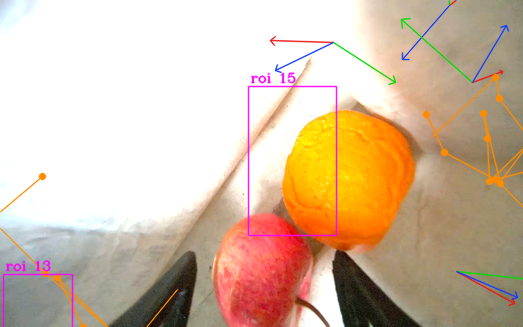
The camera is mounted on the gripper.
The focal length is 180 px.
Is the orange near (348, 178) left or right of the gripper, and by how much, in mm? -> right: 38
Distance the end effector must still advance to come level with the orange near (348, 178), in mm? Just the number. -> 7
